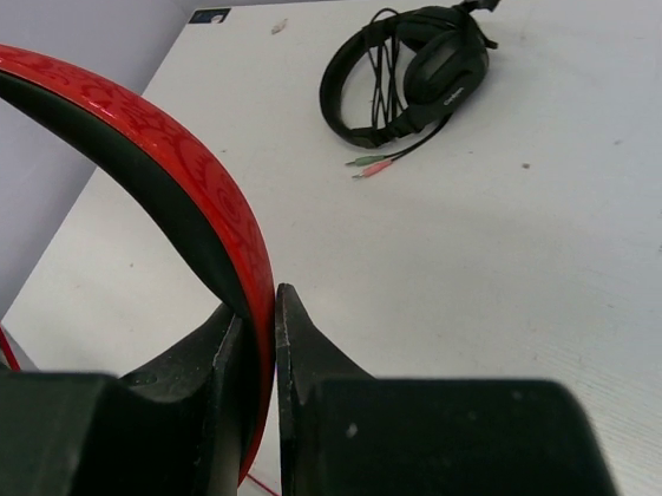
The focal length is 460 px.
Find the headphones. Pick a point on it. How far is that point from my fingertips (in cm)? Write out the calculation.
Where the fingertips would meet: pixel (265, 295), depth: about 14.9 cm
Headphones: pixel (447, 69), depth: about 45.0 cm
Forward = object depth - fingertip depth = 45.0 - 14.9 = 30.1 cm
Right of the fingertips: about 16.6 cm
Down from the fingertips: about -18.8 cm
Straight-line distance = sqrt(forward^2 + right^2 + down^2) = sqrt(30.1^2 + 16.6^2 + (-18.8)^2) = 39.2 cm
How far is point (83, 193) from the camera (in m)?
0.850
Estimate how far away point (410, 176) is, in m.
0.499
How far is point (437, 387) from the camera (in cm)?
3.4
